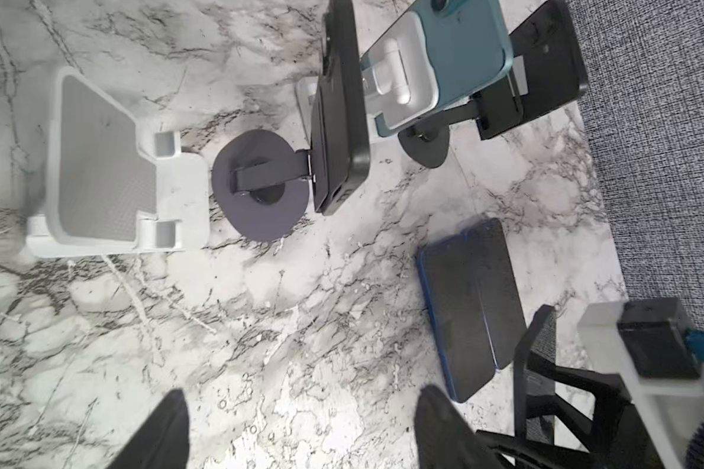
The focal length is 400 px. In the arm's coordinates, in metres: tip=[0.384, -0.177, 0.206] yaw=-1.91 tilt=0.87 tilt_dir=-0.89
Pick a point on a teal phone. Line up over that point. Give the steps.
Teal phone: at (463, 22)
Going straight down, the gripper lands at: (136, 335)
Error right in the image: about 0.140 m
Error up in the image: about 0.170 m
Image right, in the arm's axes = (cos(yaw), sin(yaw)) = (cos(-1.91), sin(-1.91)) = (-0.333, -0.943)
Image up, in the arm's axes = (-sin(yaw), cos(yaw)) = (0.943, -0.333)
Move = error right * image right + error up * image up = 0.140 * (-0.333, -0.943) + 0.170 * (0.943, -0.333) = (0.114, -0.189) m
Target = tip + move = (0.384, -0.177) + (0.114, -0.189) = (0.498, -0.366) m
Distance to move = sqrt(0.114^2 + (-0.189)^2) = 0.221 m
Lined up already (within 0.02 m)? 0.221 >= 0.02, so no
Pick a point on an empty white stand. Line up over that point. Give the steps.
Empty white stand: at (110, 163)
Going straight down, the gripper lands at: (136, 335)
Error right in the image: about -0.036 m
Error up in the image: about 0.080 m
Image right, in the arm's axes = (cos(yaw), sin(yaw)) = (cos(-1.91), sin(-1.91)) = (-0.333, -0.943)
Image up, in the arm's axes = (-sin(yaw), cos(yaw)) = (0.943, -0.333)
Move = error right * image right + error up * image up = -0.036 * (-0.333, -0.943) + 0.080 * (0.943, -0.333) = (0.087, 0.007) m
Target = tip + move = (0.384, -0.177) + (0.087, 0.007) = (0.471, -0.170) m
Distance to move = sqrt(0.087^2 + 0.007^2) = 0.087 m
Lined up already (within 0.02 m)? 0.087 >= 0.02, so no
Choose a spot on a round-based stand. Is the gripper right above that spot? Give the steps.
Round-based stand: at (264, 185)
Going straight down, the gripper lands at: (136, 335)
Error right in the image: about 0.072 m
Error up in the image: about 0.094 m
Image right, in the arm's axes = (cos(yaw), sin(yaw)) = (cos(-1.91), sin(-1.91)) = (-0.333, -0.943)
Image up, in the arm's axes = (-sin(yaw), cos(yaw)) = (0.943, -0.333)
Move = error right * image right + error up * image up = 0.072 * (-0.333, -0.943) + 0.094 * (0.943, -0.333) = (0.065, -0.099) m
Target = tip + move = (0.384, -0.177) + (0.065, -0.099) = (0.449, -0.276) m
Distance to move = sqrt(0.065^2 + (-0.099)^2) = 0.118 m
Lined up (within 0.02 m)? 0.118 >= 0.02, so no
